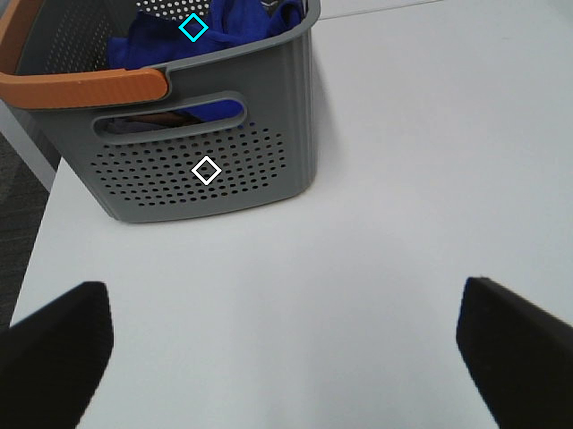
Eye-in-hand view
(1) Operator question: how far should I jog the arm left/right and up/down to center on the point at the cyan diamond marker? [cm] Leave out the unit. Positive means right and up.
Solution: [-9, 7]
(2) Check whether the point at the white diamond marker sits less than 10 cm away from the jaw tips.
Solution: nope
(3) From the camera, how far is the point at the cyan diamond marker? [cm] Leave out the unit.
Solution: 49
